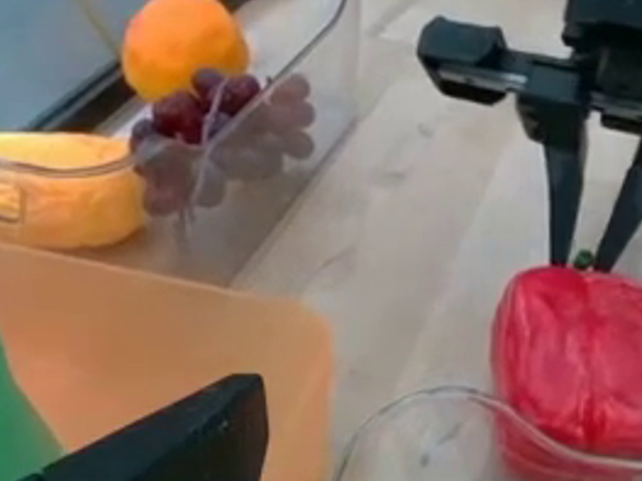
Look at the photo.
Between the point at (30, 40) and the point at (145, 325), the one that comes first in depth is the point at (145, 325).
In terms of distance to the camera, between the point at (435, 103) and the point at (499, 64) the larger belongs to the point at (435, 103).
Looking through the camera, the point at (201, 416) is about 9.3 centimeters away.
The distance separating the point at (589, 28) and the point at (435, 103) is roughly 23.3 centimeters.
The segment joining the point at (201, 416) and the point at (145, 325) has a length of 25.0 centimeters.
